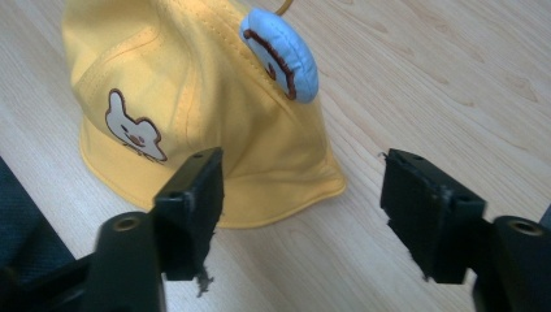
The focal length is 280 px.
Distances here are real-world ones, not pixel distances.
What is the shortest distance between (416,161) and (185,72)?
11.1cm

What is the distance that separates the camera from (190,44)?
131 mm

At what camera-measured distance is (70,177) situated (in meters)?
0.216

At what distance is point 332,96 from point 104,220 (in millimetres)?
218

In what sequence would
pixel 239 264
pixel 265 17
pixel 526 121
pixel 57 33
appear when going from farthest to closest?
pixel 526 121
pixel 57 33
pixel 239 264
pixel 265 17

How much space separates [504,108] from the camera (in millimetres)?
292

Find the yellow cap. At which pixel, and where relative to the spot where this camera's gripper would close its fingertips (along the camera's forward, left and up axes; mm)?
[195, 111], offset (23, 47, 28)

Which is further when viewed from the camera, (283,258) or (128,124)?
(283,258)

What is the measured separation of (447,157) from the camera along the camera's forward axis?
26.3 centimetres

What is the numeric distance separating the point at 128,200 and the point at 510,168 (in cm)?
34.1

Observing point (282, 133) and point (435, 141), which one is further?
point (435, 141)

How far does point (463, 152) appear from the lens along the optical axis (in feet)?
0.876

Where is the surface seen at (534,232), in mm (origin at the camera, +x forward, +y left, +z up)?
(61, -56, -16)

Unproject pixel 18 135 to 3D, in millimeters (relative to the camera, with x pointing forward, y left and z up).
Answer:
(223, 204, 16)

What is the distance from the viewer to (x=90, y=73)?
155 millimetres

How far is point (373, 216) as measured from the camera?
0.236 m

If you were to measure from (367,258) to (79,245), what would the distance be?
216mm

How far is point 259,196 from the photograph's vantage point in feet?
0.694
